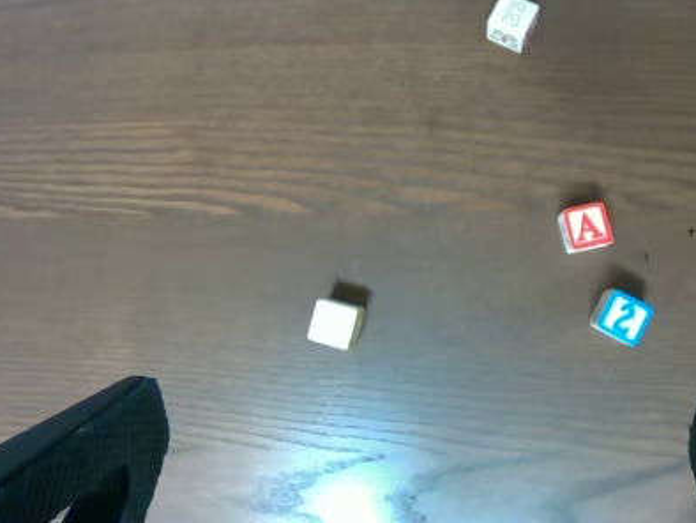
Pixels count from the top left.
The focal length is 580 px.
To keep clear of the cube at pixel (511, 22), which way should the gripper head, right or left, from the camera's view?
Left.

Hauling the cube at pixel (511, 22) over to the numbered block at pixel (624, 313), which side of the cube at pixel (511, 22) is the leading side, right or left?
Right.

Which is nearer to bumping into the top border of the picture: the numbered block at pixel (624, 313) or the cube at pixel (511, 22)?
The cube.

